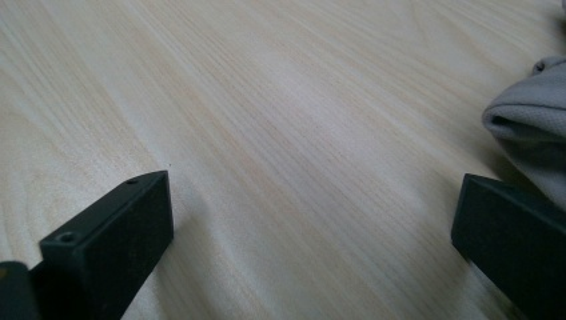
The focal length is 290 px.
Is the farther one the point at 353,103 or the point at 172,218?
the point at 353,103

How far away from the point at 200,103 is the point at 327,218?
0.230ft

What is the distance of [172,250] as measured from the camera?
95 mm

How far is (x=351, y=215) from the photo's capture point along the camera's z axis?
100 mm

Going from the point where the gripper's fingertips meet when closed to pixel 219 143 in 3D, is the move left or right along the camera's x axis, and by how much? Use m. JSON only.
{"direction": "left", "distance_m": 0.033}

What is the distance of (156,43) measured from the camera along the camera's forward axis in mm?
138

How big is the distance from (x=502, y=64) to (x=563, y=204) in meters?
0.08

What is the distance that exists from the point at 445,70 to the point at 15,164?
0.18 m

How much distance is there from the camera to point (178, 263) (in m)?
0.09

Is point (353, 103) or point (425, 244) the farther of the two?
point (353, 103)

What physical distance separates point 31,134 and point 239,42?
0.312 ft

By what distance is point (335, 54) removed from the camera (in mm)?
135

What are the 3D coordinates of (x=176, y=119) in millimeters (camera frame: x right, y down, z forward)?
(-43, -17, 118)

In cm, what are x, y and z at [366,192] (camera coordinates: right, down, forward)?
(3.0, 1.2, 10.4)

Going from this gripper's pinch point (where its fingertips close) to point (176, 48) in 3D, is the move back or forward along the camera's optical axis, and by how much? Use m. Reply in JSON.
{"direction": "forward", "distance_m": 0.024}

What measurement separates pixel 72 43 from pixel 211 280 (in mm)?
131

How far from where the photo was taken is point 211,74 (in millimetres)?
129

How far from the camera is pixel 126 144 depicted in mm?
113

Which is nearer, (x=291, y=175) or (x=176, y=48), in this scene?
(x=291, y=175)

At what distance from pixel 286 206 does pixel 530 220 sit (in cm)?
6.6

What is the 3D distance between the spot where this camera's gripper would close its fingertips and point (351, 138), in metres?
0.02

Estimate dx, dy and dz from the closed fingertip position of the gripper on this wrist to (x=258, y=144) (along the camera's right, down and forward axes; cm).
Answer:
(-1.8, -1.2, 0.1)

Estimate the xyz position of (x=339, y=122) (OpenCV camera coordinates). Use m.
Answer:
(0.023, -0.015, 0.118)

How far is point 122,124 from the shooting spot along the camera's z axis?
0.12 m

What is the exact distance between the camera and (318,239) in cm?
9.7
